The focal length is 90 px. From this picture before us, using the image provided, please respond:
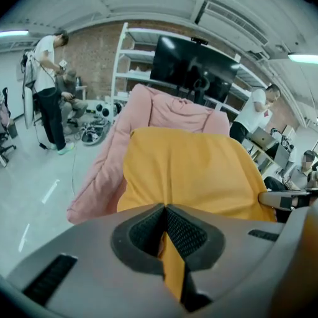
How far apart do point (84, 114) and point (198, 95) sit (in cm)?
274.1

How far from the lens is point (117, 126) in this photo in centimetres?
40.4

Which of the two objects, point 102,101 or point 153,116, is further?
point 102,101

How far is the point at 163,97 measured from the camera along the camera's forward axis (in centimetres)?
50.6

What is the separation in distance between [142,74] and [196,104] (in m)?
1.498

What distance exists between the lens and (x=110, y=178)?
0.301 metres

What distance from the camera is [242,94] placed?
1281mm

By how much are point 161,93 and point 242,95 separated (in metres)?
2.121

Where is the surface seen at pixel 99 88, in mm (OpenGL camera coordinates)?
(-1504, 1757, -1800)

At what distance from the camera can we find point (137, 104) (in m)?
0.452

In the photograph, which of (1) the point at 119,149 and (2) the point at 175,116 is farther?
(2) the point at 175,116

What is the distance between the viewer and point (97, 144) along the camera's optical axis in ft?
4.141

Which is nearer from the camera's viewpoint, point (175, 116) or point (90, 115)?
point (175, 116)

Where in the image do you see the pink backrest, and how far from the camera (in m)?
(175, 115), 0.521 m

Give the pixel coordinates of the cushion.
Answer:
(187, 174)

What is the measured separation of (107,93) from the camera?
6.260 ft

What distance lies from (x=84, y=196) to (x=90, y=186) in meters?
0.033

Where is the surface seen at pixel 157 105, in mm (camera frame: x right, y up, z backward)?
(-8, 319, -510)

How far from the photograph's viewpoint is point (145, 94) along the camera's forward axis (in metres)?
0.481
